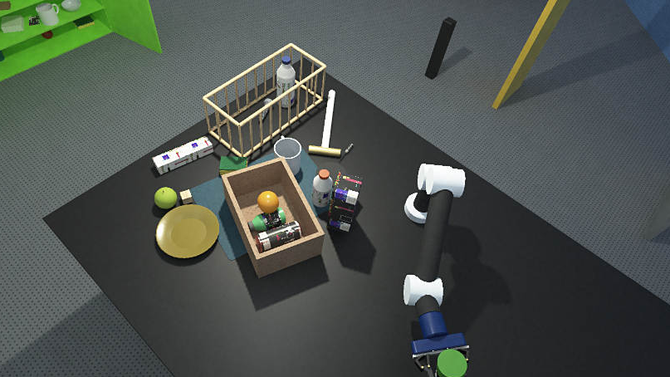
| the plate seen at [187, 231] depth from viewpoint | 1.31 metres |
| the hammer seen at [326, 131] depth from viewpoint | 1.58 metres |
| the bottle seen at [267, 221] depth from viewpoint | 1.31 metres |
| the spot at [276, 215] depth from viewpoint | 1.32 metres |
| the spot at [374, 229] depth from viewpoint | 1.39 metres |
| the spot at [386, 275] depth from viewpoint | 1.31 metres |
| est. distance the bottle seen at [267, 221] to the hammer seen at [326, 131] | 0.44 metres |
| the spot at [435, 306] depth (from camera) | 1.11 metres |
